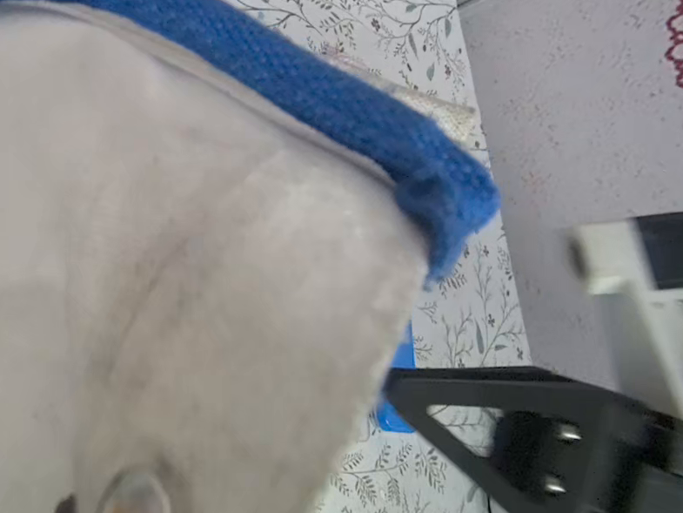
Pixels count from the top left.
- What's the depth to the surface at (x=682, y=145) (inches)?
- Somewhere near 32.2 in.
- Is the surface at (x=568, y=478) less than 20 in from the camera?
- yep
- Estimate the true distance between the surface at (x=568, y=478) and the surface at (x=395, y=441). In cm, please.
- 30.2 cm or so.
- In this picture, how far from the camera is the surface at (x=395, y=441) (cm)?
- Roughly 58.4 cm from the viewpoint.
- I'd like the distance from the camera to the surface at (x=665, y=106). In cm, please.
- About 82.5 cm.
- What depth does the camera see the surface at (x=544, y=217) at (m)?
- Maybe 0.897 m.
